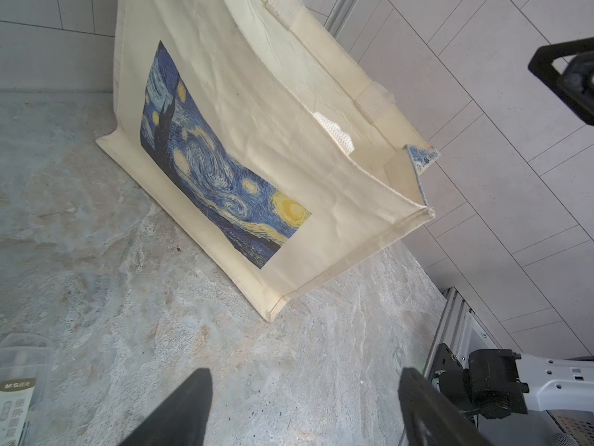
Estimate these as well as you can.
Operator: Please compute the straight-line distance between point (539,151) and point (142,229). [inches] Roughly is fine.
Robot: 29 in or so.
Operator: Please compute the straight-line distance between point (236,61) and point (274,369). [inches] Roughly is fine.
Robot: 13 in or so.
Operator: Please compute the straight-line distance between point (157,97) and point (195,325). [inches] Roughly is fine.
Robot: 10 in or so.
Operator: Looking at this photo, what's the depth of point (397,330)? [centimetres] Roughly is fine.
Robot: Looks like 49 cm.
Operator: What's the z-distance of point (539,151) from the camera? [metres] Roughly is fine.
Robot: About 0.49 m.
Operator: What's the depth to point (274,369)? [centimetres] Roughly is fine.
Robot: Roughly 34 cm from the viewpoint.
